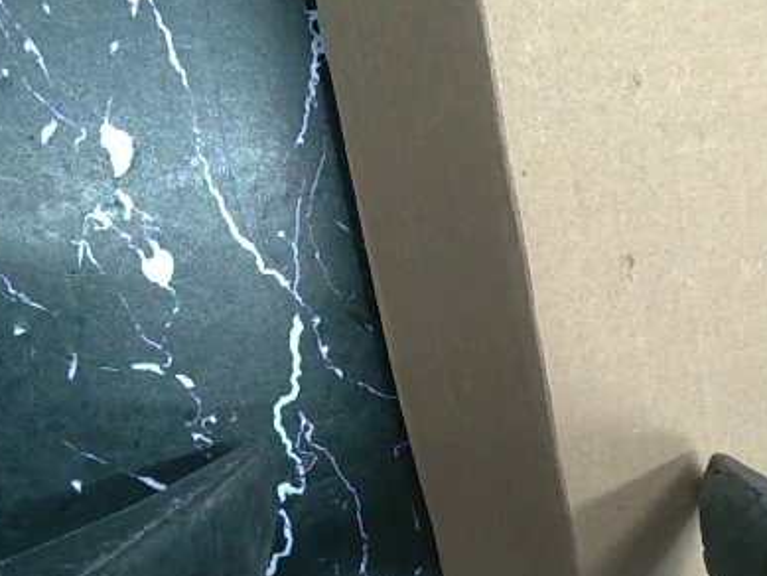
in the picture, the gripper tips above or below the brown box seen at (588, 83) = below
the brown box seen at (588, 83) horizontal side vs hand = right
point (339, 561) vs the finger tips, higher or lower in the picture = lower
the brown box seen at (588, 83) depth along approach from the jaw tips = 3.8 cm
